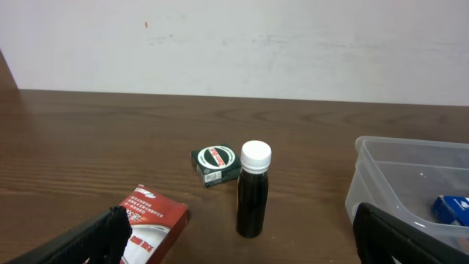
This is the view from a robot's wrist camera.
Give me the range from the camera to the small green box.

around 351 mm

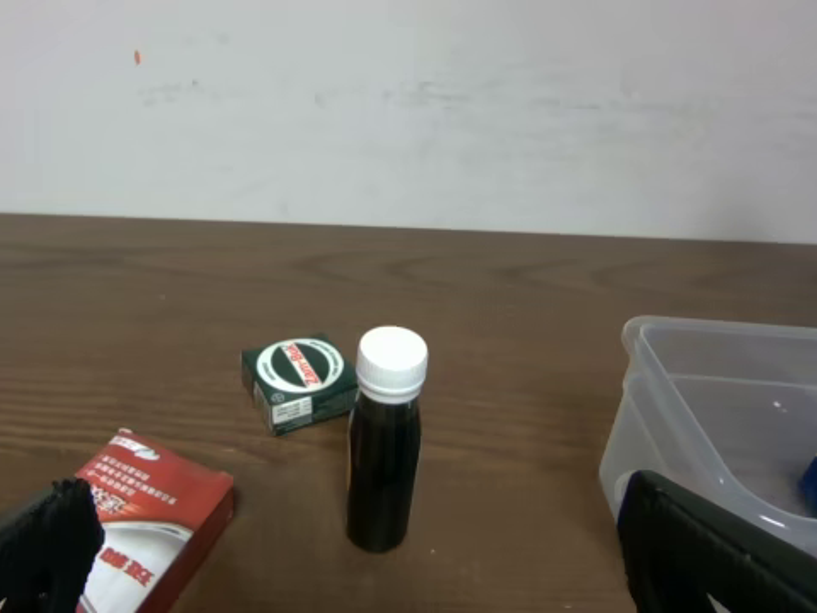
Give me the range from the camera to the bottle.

around 230 mm

